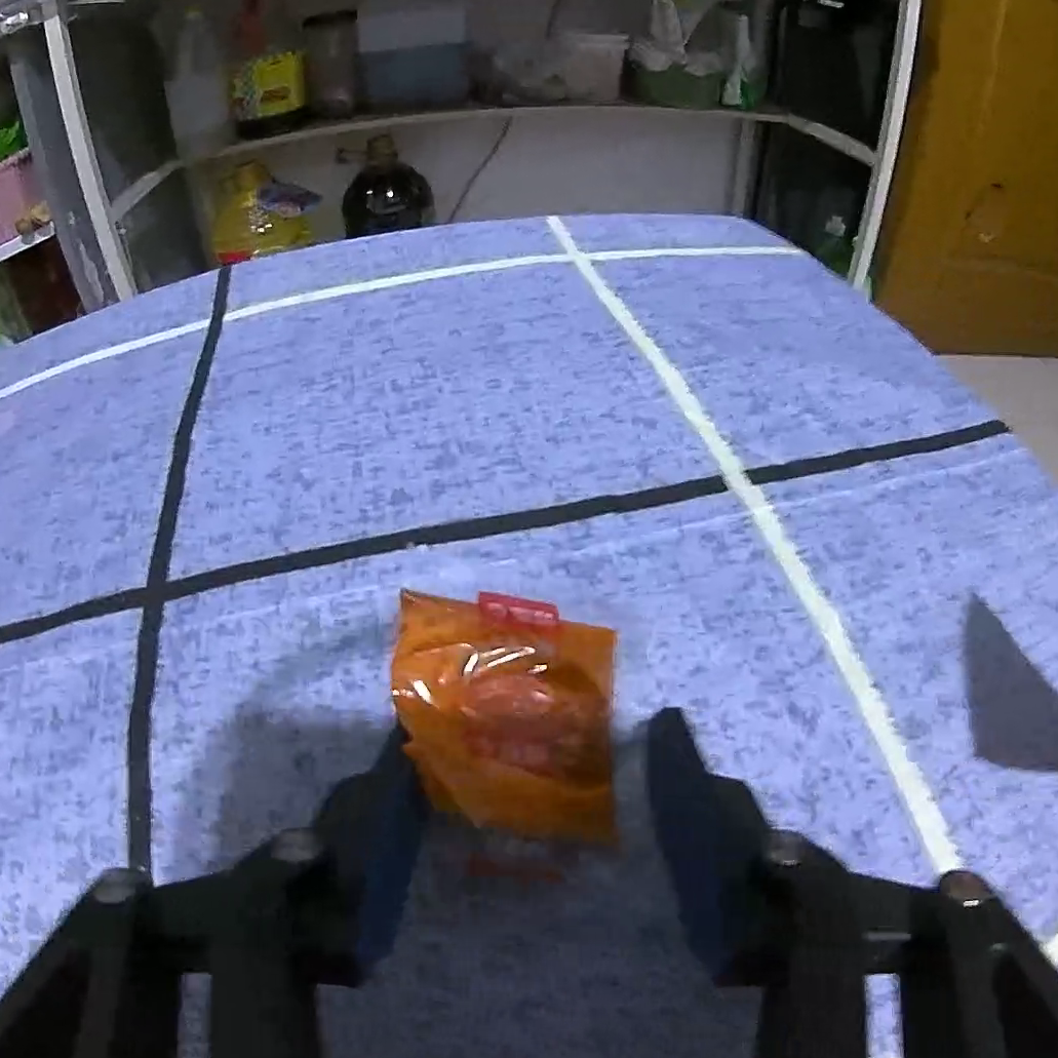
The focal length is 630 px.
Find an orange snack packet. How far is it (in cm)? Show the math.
Location: (511, 716)
Opposite edges: (395, 712), (611, 720)
Span in the image = √((611 - 395)² + (720 - 712)²) = 216 px
Physical span ≈ 4.2 cm
Distance from the camera = focal length × physical span / span in the image = 630 × 4.2 / 216 = 12.2 cm
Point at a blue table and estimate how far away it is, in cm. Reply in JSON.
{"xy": [444, 402], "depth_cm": 19.4}
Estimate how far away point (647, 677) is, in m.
0.133
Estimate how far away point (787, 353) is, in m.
0.217
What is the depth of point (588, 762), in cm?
11.4
